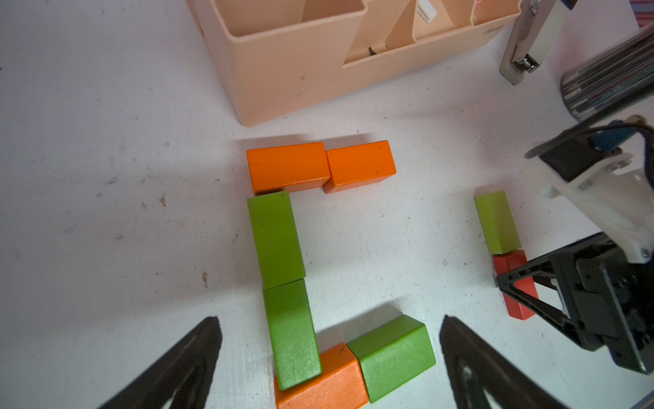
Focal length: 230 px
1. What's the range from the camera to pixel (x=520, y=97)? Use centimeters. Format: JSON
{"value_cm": 29.7}
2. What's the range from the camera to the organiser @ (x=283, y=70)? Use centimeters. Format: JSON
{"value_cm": 14.3}
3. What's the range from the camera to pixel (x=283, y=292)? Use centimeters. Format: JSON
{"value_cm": 15.3}
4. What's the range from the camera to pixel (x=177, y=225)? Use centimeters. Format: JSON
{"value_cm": 16.7}
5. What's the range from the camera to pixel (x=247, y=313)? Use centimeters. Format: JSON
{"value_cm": 17.0}
